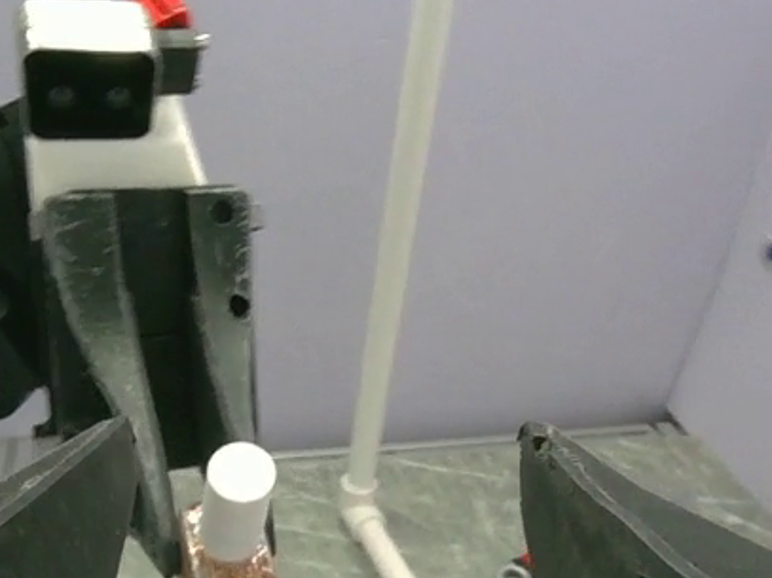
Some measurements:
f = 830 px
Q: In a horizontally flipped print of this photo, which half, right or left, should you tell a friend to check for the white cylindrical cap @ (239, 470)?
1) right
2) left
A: 1) right
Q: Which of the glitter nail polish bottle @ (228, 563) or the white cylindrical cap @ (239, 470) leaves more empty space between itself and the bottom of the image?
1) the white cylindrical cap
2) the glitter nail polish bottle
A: 1) the white cylindrical cap
